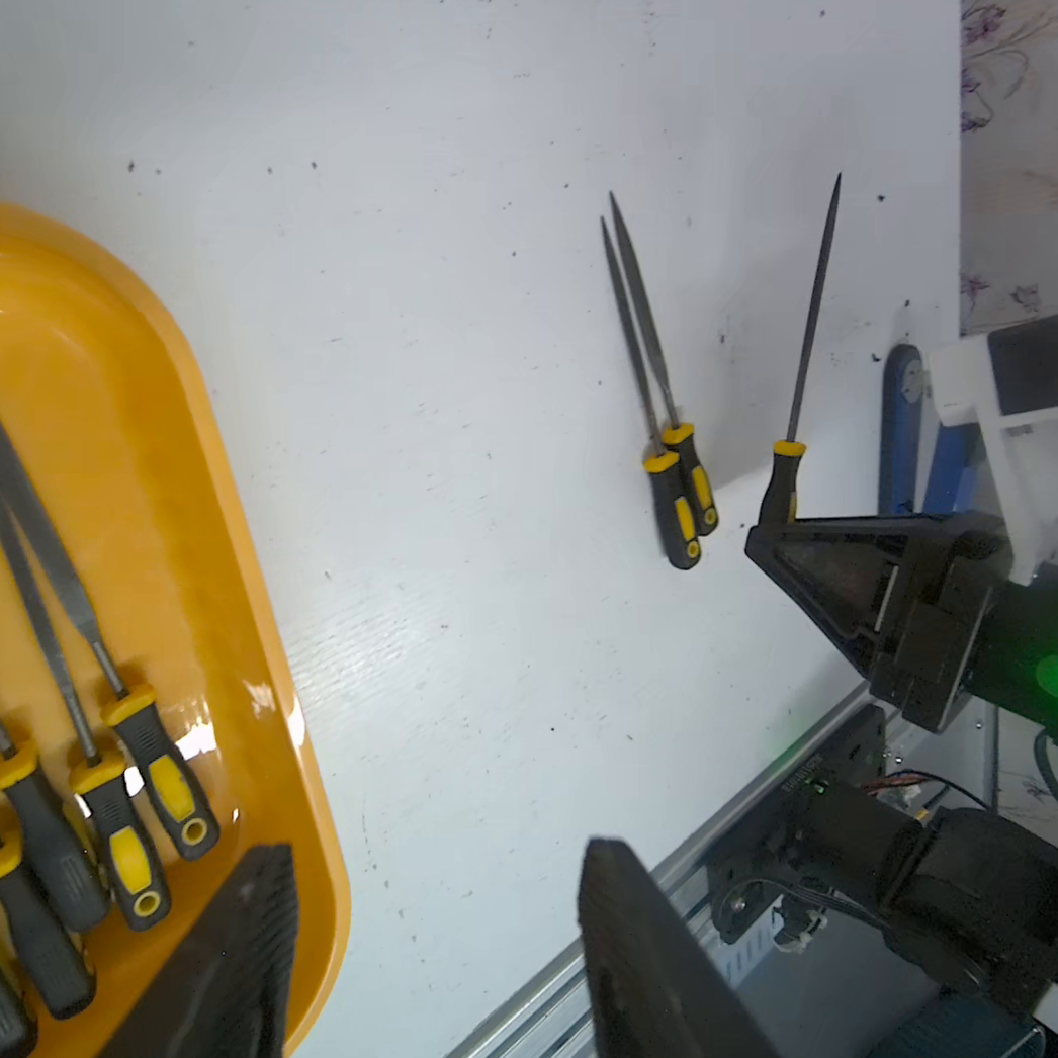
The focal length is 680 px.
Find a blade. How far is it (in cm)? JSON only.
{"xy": [627, 251], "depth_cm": 33.2}
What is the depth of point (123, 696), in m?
0.227
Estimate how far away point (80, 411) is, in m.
0.216
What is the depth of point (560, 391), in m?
0.323
